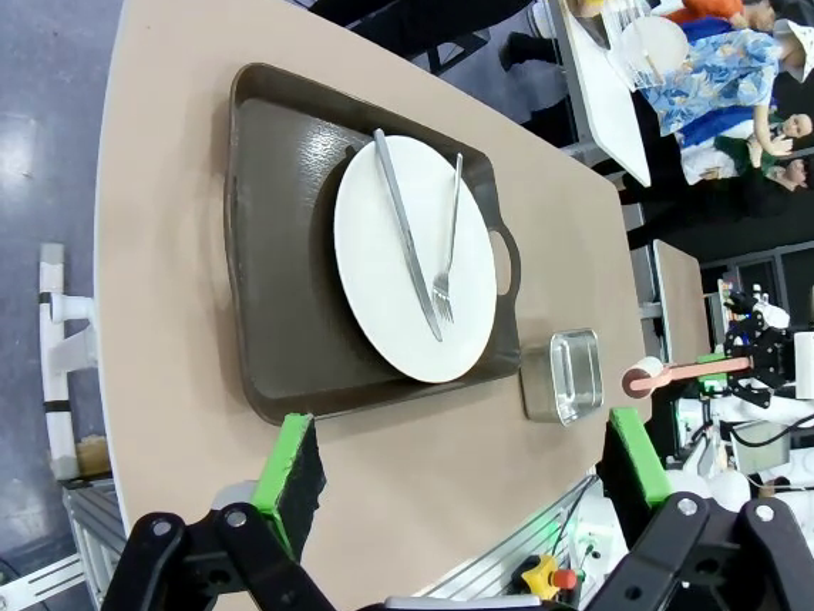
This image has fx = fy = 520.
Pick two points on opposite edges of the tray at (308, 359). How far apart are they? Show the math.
Physical span ~ 28.1 cm
Edge pixels: (352, 98), (391, 402)
Apparent span = sqrt((391 - 352)**2 + (402 - 98)**2) = 306 px
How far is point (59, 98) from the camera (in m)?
0.932
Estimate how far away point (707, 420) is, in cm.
200.1
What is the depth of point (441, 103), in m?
0.642
